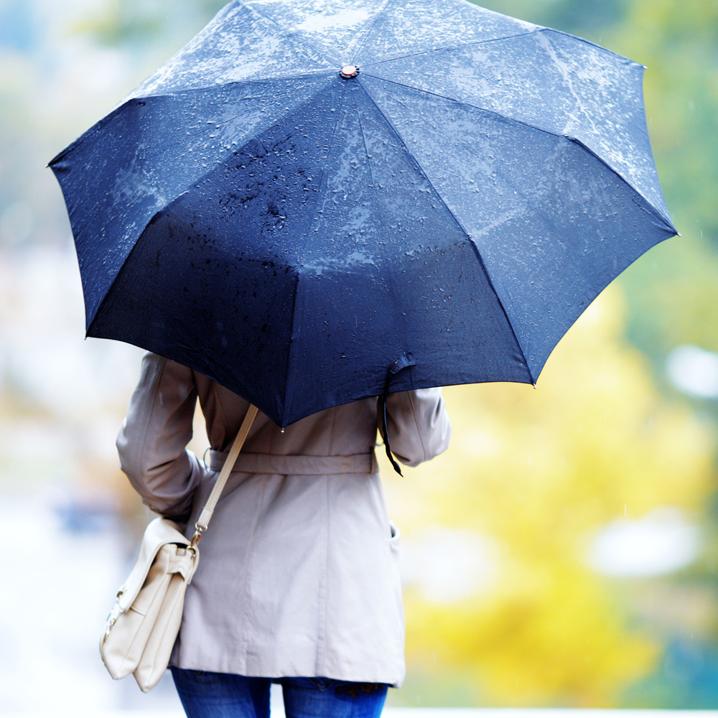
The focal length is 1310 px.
> I'm trying to tell which is farther from the camera, the umbrella rib at (299, 269) or the coat sleeve at (161, 437).
the coat sleeve
> Guess how far point (296, 540) is from the lens.
2.10m
> Report the depth value at the coat belt.
2.13m
